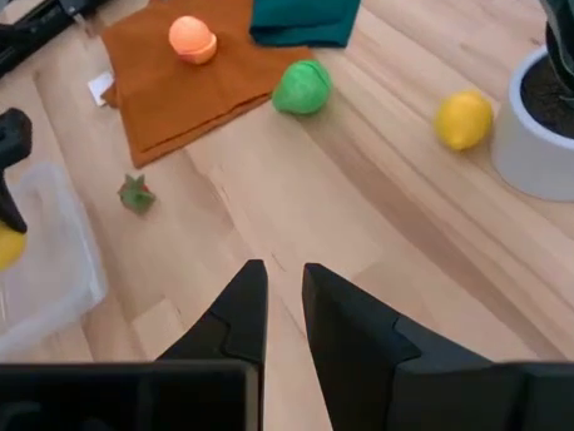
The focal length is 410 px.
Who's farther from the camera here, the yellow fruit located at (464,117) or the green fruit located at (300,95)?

It's the green fruit.

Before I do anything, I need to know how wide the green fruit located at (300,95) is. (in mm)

It's about 47 mm across.

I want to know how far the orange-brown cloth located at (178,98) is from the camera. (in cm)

Depth: 48.6 cm.

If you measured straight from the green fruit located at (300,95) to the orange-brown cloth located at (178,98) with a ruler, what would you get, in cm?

Looks like 16.3 cm.

